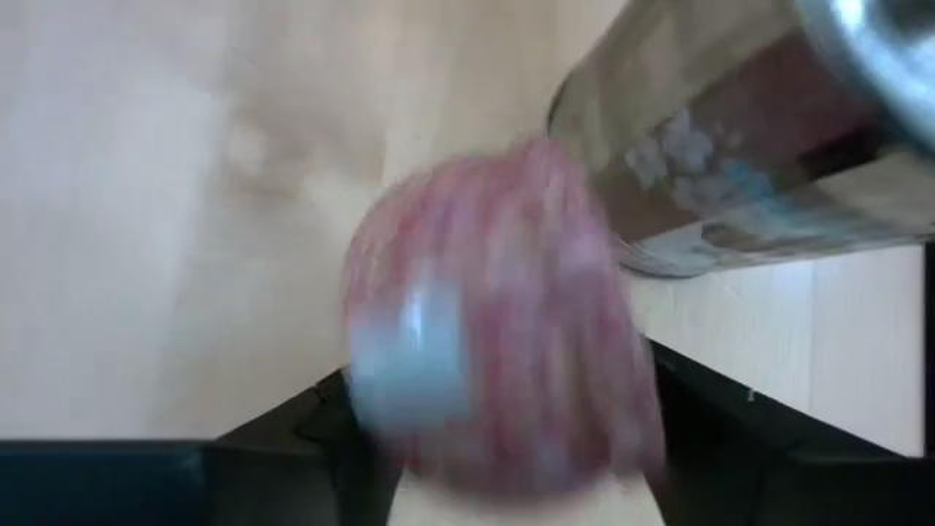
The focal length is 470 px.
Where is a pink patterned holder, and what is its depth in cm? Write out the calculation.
Pixel: (501, 380)
Opposite edges: (349, 368), (624, 297)
Apparent span = sqrt((624 - 349)**2 + (368 - 297)**2) = 284 px
Real span ~ 4.6 cm
Distance = focal length * real span / apparent span = 470 * 4.6 / 284 = 7.6 cm
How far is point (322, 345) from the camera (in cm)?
12.8
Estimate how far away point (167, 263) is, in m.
0.123
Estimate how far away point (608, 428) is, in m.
0.073
